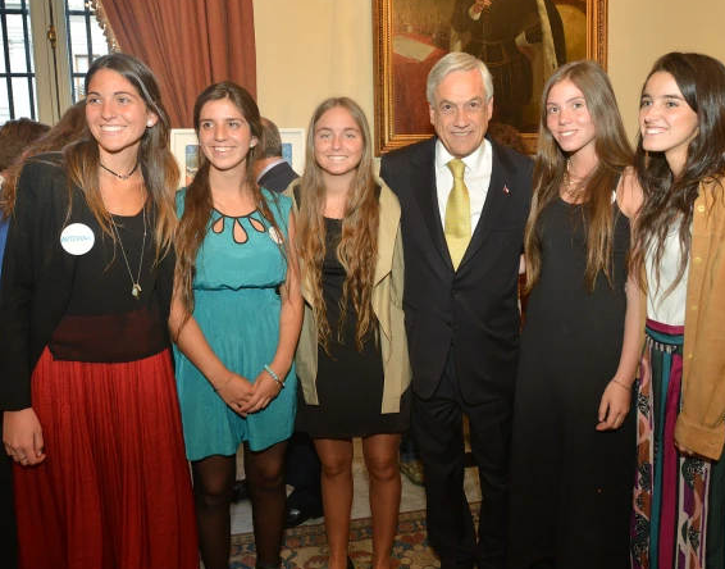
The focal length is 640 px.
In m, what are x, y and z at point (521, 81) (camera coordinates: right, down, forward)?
(1.22, -1.55, 4.91)

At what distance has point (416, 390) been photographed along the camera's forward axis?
90.1 inches

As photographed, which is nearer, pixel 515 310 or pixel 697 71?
pixel 697 71

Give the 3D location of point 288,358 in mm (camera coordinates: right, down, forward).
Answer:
(-251, 251, 2183)

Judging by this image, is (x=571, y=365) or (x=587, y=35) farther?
(x=587, y=35)

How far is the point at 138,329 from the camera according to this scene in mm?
1932

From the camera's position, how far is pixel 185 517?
2.07 meters

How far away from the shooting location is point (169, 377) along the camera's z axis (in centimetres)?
203

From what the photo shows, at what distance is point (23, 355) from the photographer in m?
1.81

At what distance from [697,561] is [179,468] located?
61.6 inches

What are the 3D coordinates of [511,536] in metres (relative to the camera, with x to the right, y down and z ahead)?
(0.54, 0.90, 2.28)

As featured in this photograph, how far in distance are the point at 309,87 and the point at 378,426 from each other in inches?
120

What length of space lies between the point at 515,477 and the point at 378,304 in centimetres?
79

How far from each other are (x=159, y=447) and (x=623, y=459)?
1.51 meters

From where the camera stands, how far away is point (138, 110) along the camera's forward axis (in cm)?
191

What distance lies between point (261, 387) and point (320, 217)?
2.01 ft

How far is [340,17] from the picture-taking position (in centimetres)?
458

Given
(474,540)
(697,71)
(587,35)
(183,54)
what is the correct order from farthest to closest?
1. (587,35)
2. (183,54)
3. (474,540)
4. (697,71)

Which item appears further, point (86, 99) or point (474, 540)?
point (474, 540)

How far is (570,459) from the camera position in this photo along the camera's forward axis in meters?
2.14

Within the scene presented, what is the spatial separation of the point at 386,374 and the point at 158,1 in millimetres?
3201

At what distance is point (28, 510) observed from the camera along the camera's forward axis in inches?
75.4

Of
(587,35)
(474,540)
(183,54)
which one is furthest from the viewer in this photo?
(587,35)
